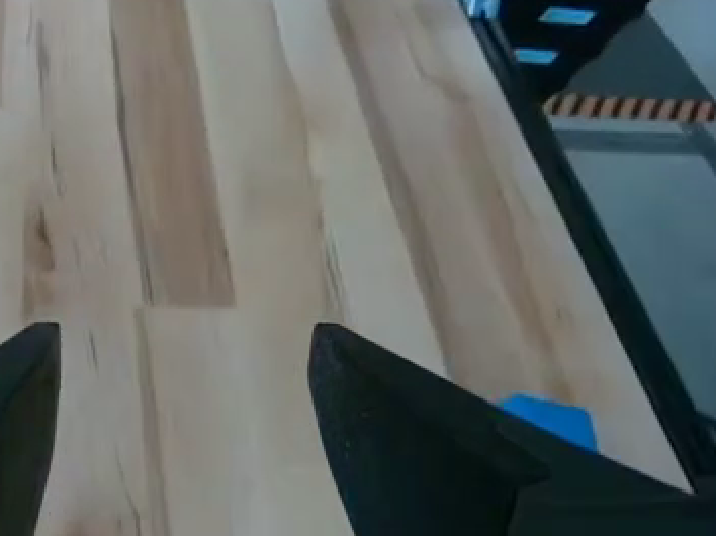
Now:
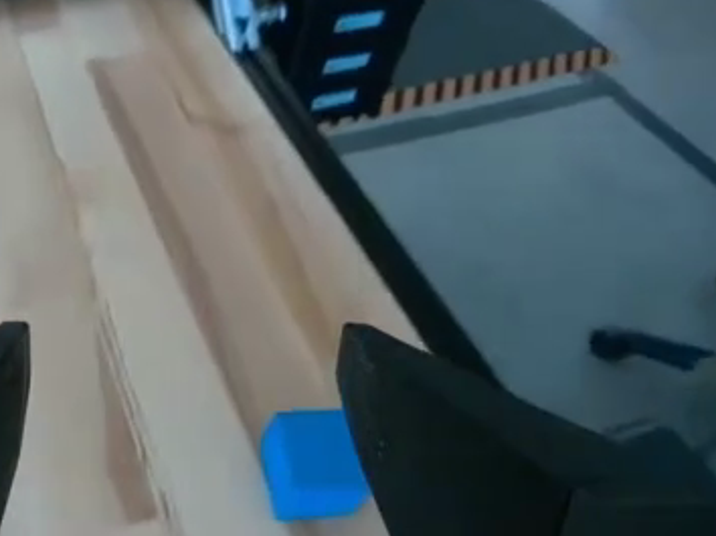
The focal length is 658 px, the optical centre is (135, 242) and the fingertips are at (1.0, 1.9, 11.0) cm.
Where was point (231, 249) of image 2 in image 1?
[455, 221]
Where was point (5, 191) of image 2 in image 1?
[237, 97]
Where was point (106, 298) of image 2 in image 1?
[331, 235]
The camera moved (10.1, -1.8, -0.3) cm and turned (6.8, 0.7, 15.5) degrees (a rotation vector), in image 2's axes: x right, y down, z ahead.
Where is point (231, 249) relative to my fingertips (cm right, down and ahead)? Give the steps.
In image 1: (455, 221)
Lens distortion: small
Without the rotation = (455, 221) rotated by (-6.8, -0.7, -15.5) degrees = (437, 215)
Shift in x = 437 − 231 = 206 px
Pixels from centre = 437 − 135 = 302 px
Depth = (focal length × move right − pixels from centre × move ahead) / shift = (658 × 10.1 − 302 × (-0.3)) / 206 = (6645.8 − (-90.6)) / 206 = 6736.4 / 206 = 32.7 cm
Right of the camera = (x − centre x) × depth / focal length = (231 − 135) × 32.7 / 658 = 4.8 cm
Down from the camera = (y − centre y) × depth / focal length = (249 − 242) × 32.7 / 658 = 0.3 cm
From the fingertips = (right, down, depth) − fingertips = (4.8, 0.3, 32.7) − (1.0, 1.9, 11.0) = (3.8, -1.6, 21.7) cm
Between the fingers? no
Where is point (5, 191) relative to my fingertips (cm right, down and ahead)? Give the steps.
In image 1: (237, 97)
Lens distortion: small
Without the rotation = (237, 97) rotated by (-6.8, -0.7, -15.5) degrees = (196, 156)
Shift in x = 196 − 5 = 191 px
Pixels from centre = 196 − 135 = 61 px
Depth = (focal length × move right − pixels from centre × move ahead) / shift = (658 × 10.1 − 61 × (-0.3)) / 191 = (6645.8 − (-18.3)) / 191 = 6664.1 / 191 = 34.9 cm
Right of the camera = (x − centre x) × depth / focal length = (5 − 135) × 34.9 / 658 = -6.9 cm
Down from the camera = (y − centre y) × depth / focal length = (191 − 242) × 34.9 / 658 = -2.7 cm
From the fingertips = (right, down, depth) − fingertips = (-6.9, -2.7, 34.9) − (1.0, 1.9, 11.0) = (-7.9, -4.6, 23.9) cm
Between the fingers? no
